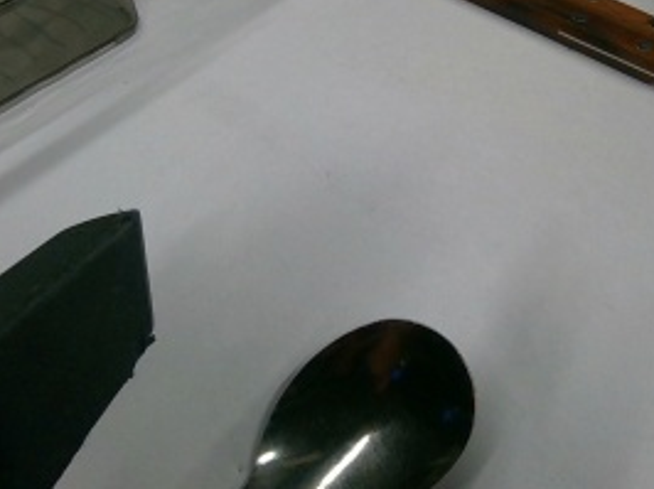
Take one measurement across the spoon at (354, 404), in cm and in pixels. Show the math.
Physical size ≈ 4.2 cm
Edge pixels: (276, 404), (473, 404)
Size in pixels = 473 - 276 = 197 px
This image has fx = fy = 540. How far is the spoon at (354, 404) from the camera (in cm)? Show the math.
Depth = focal length * physical size / size in pixels = 540 * 4.2 / 197 = 11.5 cm
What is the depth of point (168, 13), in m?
0.209
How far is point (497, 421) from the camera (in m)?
0.127
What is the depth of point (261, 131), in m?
0.176
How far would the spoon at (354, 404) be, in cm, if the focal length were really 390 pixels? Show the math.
Depth = focal length * physical size / size in pixels = 390 * 4.2 / 197 = 8.3 cm
